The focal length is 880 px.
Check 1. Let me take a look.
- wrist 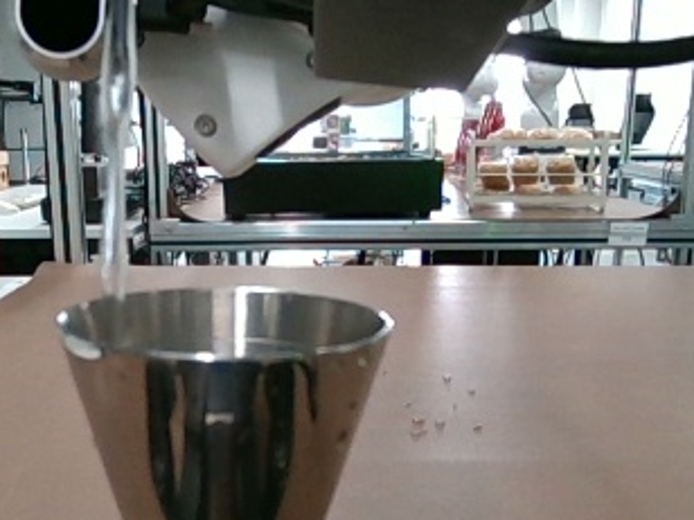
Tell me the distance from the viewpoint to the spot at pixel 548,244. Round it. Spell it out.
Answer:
one hundred eighty-nine centimetres
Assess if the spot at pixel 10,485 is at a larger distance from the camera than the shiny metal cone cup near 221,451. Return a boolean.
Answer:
true
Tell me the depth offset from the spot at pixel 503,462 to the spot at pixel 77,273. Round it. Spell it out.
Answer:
sixty-seven centimetres
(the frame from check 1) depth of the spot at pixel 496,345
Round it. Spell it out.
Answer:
eighty-five centimetres
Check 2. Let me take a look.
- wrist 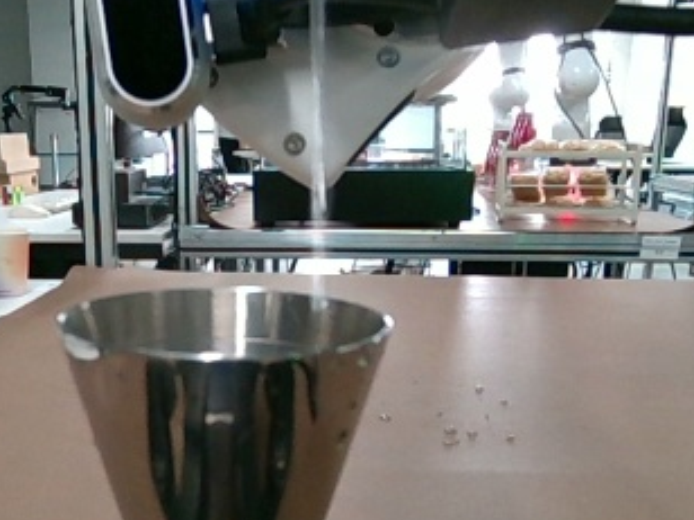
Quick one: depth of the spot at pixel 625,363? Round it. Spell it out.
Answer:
eighty-three centimetres
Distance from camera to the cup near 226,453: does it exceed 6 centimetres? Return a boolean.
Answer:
true
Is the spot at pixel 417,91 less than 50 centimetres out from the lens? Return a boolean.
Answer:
true
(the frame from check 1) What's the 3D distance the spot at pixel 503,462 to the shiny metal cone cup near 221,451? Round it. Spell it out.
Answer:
forty-eight centimetres
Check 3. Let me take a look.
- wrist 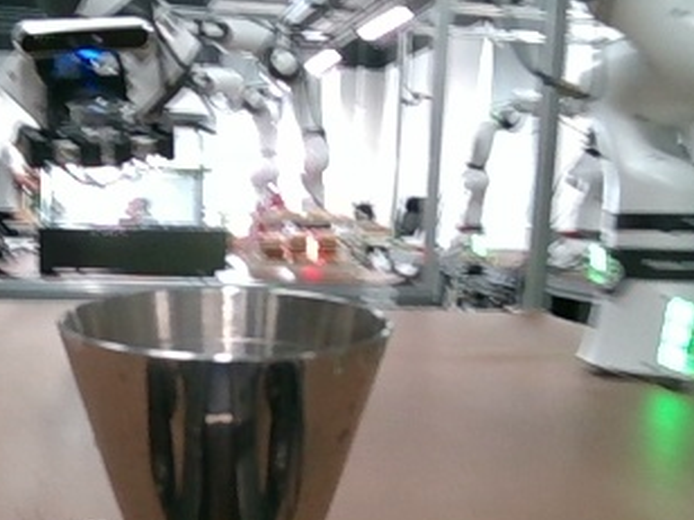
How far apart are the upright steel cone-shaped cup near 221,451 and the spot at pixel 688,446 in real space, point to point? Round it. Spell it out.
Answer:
sixty-eight centimetres
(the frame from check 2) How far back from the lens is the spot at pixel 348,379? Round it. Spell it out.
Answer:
eleven centimetres
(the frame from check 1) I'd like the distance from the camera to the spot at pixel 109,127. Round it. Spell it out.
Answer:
twenty-two centimetres
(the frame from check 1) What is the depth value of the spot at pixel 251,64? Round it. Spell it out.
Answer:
twenty-five centimetres
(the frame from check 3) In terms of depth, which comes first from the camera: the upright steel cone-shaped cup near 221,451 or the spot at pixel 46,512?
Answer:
the upright steel cone-shaped cup near 221,451
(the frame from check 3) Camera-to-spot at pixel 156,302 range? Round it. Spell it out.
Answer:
fourteen centimetres
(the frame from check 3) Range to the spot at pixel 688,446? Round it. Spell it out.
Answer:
seventy-one centimetres
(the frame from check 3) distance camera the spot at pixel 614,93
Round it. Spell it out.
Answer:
one hundred four centimetres
